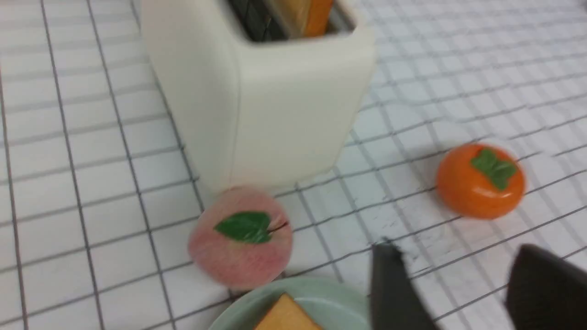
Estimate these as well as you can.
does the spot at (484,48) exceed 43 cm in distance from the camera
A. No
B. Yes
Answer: B
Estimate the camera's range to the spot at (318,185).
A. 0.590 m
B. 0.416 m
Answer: B
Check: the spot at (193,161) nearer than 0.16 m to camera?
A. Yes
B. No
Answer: B
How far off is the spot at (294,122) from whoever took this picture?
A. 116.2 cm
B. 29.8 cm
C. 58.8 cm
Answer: B
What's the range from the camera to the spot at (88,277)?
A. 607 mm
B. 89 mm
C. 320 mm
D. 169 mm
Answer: C
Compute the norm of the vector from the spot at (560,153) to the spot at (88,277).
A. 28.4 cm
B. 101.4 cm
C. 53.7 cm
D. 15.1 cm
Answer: C
